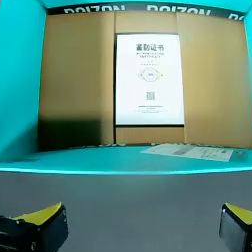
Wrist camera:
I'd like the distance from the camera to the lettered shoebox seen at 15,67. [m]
The lettered shoebox seen at 15,67 sits about 0.255 m away.

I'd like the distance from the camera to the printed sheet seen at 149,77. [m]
The printed sheet seen at 149,77 sits about 0.347 m away.

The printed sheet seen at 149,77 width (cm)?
About 11.4 cm.

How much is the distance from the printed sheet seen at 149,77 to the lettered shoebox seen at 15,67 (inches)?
Somewhere around 8.6 in.

